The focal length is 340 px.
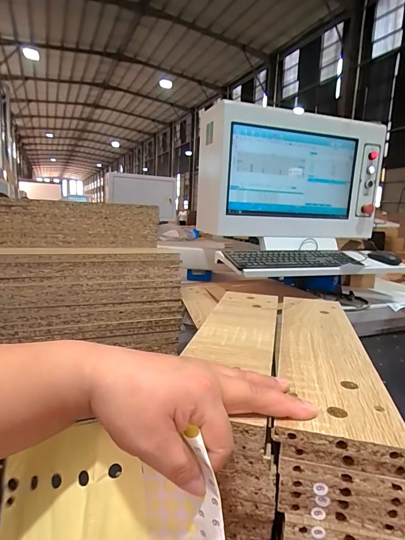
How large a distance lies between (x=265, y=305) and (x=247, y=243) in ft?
2.052

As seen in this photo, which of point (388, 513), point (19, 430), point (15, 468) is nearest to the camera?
point (19, 430)

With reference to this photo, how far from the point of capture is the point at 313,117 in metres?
1.063

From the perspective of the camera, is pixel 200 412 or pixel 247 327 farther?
pixel 247 327

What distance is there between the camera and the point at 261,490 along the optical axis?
245 millimetres

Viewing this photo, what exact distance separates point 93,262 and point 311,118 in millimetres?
852

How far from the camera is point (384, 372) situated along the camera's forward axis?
881 mm

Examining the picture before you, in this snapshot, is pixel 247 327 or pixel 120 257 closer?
pixel 247 327

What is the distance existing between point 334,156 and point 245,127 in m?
0.324

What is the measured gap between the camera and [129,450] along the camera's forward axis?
0.204 meters

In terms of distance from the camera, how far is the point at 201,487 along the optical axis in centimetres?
22.1

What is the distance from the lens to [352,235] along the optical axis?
1187mm

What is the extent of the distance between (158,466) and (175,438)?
18 mm

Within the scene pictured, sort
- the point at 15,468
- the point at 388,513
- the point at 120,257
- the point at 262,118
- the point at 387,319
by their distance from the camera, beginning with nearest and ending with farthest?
the point at 388,513 < the point at 15,468 < the point at 120,257 < the point at 262,118 < the point at 387,319

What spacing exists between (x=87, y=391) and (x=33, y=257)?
0.382 metres

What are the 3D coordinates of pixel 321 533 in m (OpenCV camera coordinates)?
(0.085, 0.188, 0.243)

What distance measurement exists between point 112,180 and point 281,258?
1981 millimetres

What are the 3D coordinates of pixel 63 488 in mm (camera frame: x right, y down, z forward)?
(-100, 157, 245)

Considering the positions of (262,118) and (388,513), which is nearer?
(388,513)

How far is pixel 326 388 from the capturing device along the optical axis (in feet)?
0.943

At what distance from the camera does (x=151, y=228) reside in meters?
0.691

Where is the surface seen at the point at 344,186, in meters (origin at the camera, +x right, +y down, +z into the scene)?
(0.474, -0.280, 1.136)

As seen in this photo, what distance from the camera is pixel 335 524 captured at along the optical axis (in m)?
0.243
